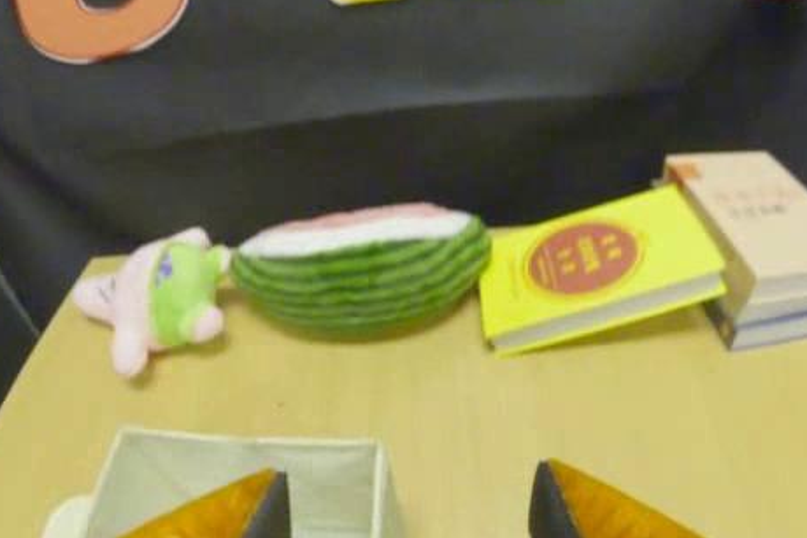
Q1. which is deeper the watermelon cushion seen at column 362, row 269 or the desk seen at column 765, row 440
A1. That would be the watermelon cushion.

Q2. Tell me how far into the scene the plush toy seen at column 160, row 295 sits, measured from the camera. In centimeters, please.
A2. That's 54.1 cm.

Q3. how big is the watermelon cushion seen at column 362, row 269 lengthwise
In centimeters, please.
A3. It comes to about 27.3 cm.

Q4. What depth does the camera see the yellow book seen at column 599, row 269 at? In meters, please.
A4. 0.586 m.

